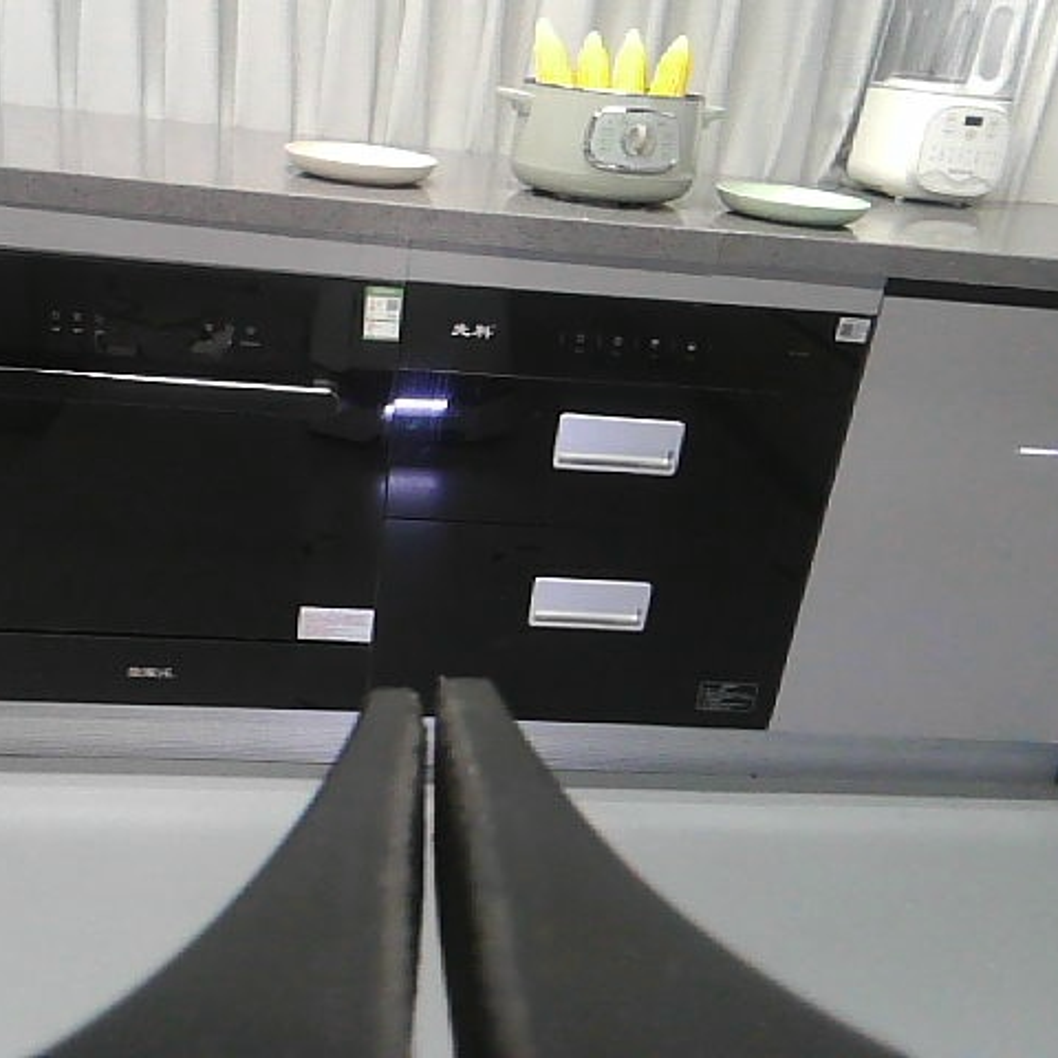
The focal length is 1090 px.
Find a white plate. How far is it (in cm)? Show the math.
Pixel: (360, 162)
Endpoints: (286, 156), (431, 172)
Span in pixels = √((431 - 286)² + (172 - 156)²) = 146 px
Actual span ≈ 17.9 cm
Depth = focal length · actual span / span in pixels = 1090 · 17.9 / 146 = 133.6 cm
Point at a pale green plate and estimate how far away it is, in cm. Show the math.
Pixel: (794, 203)
Endpoints: (716, 195), (865, 214)
Span in pixels = √((865 - 716)² + (214 - 195)²) = 150 px
Actual span ≈ 18.2 cm
Depth = focal length · actual span / span in pixels = 1090 · 18.2 / 150 = 132.3 cm
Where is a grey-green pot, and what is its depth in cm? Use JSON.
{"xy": [607, 153], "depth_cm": 132.5}
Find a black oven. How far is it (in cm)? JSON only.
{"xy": [142, 463], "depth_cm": 134.8}
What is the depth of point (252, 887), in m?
0.077
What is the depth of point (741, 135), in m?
1.876
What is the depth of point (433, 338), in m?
1.321
